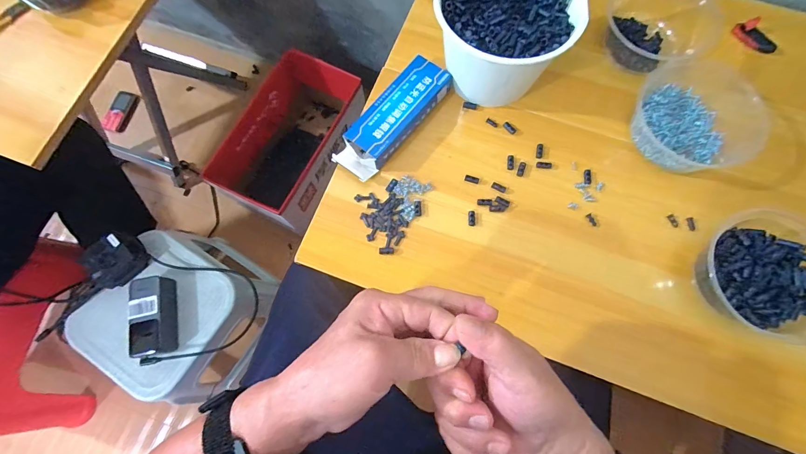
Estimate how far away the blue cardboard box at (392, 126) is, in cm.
46.9
